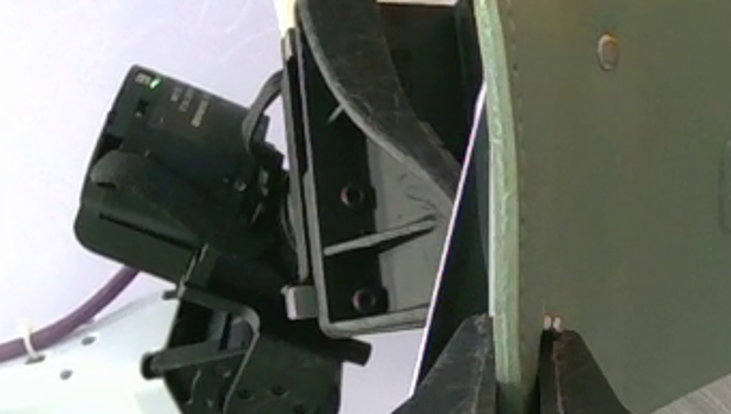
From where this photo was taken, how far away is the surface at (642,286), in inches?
That's 5.9 inches.
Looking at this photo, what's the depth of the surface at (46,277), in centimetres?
It's 78.4 centimetres away.
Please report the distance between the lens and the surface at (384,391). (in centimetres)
Around 83.8 centimetres.
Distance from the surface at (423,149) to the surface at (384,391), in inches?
Just about 24.6 inches.
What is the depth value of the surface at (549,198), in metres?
It's about 0.136 metres away.
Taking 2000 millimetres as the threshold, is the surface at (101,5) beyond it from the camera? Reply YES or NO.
NO
